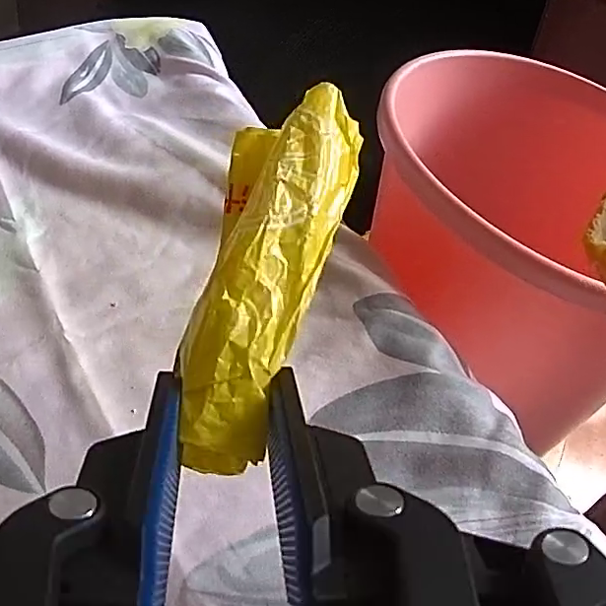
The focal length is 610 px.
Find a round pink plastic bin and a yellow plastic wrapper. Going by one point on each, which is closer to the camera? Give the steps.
Round pink plastic bin: at (503, 153), depth ≈ 39.8 cm
Yellow plastic wrapper: at (289, 179), depth ≈ 13.5 cm
Depths: 13.5 < 39.8
Closer: yellow plastic wrapper
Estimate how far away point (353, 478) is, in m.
0.088
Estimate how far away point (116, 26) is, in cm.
37.8
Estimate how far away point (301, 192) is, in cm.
13.4
